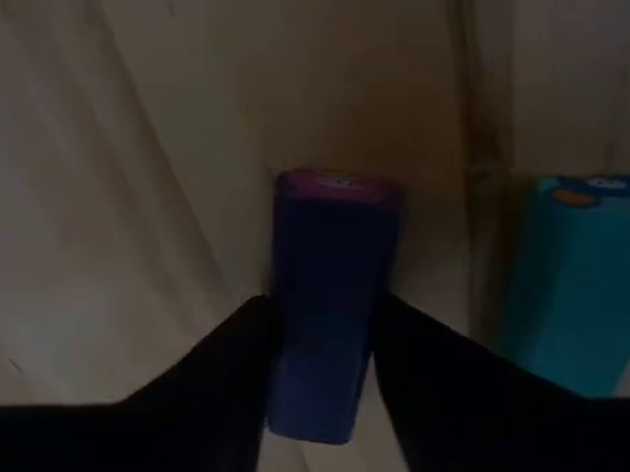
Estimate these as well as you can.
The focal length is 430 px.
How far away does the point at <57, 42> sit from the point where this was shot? The image puts the point at <57, 42> at a depth of 7.2 cm.
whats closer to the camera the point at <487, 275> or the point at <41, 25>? Of the point at <487, 275> and the point at <41, 25>, nearest the camera position is the point at <41, 25>.
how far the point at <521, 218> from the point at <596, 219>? The estimated distance from the point at <596, 219> to the point at <521, 218> is 1.4 cm.
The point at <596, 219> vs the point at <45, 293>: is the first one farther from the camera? No
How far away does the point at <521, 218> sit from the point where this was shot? The point at <521, 218> has a depth from the camera of 8.3 cm.
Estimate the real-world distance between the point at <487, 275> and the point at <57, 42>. The 3D distance between the point at <487, 275> and the point at <57, 42> comes to 9.4 cm.
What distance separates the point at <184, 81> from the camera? The point at <184, 81> is at a depth of 7.4 cm.
